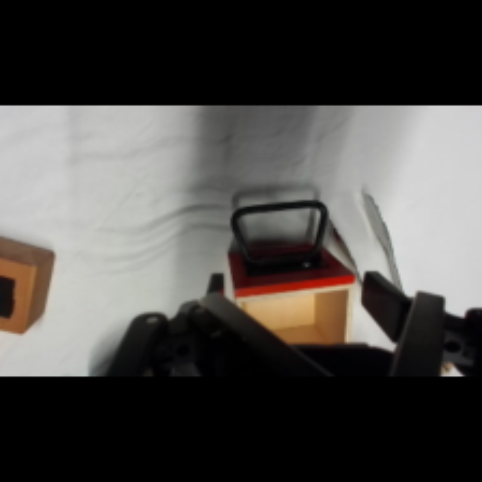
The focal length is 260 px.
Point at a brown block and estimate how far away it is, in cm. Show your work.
Location: (26, 272)
Endpoints: (26, 246), (26, 330)
Apparent span = 330 - 246 = 84 px
True span ≈ 9.2 cm
Distance from the camera = focal length × true span / apparent span = 260 × 9.2 / 84 = 28.5 cm
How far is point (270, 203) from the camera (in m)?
0.309
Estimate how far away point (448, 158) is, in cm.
31.8
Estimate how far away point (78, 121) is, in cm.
25.8
